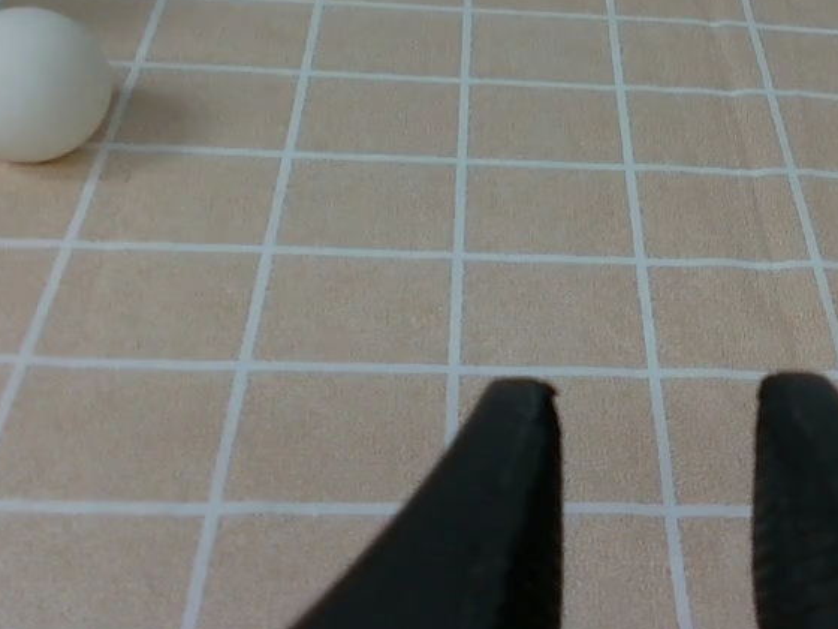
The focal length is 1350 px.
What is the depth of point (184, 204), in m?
0.35
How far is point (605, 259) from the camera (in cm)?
35.5
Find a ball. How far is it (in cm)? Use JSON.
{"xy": [26, 74], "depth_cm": 33.9}
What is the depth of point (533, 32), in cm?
43.9
